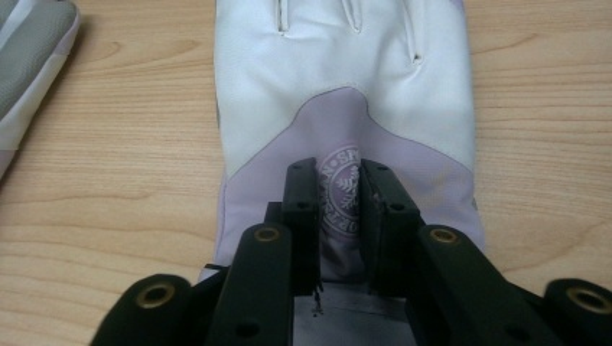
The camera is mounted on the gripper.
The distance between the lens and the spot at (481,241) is 11 cm.
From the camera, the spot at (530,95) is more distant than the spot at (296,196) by 6 cm.
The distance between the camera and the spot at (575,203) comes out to 12 cm.
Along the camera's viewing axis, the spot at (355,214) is 9 cm out.
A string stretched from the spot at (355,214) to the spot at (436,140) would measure 4 cm.
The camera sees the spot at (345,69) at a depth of 10 cm.
